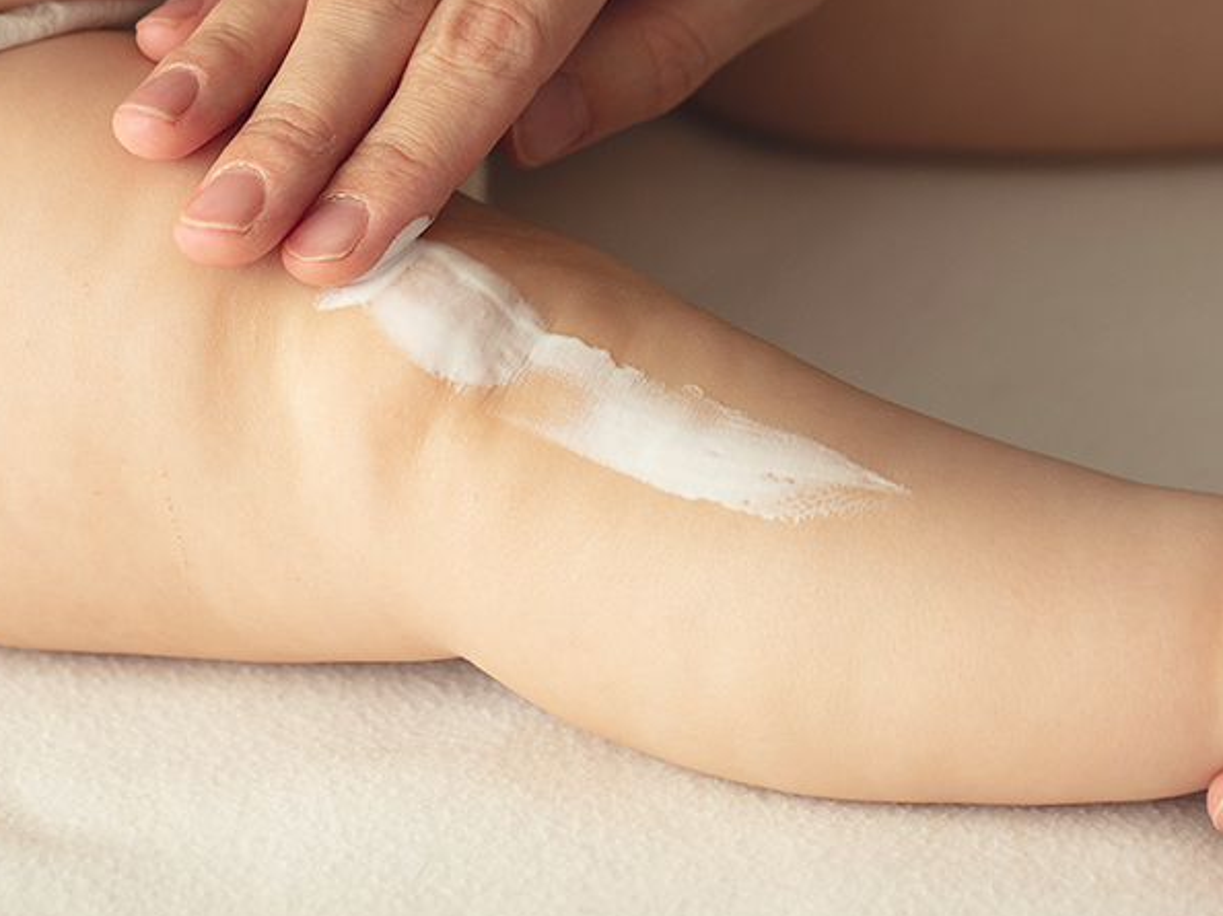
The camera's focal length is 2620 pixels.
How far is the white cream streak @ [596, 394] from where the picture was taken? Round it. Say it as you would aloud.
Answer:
forty-one centimetres
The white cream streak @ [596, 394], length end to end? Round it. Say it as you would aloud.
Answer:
ten centimetres
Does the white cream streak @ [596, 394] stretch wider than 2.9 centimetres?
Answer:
no
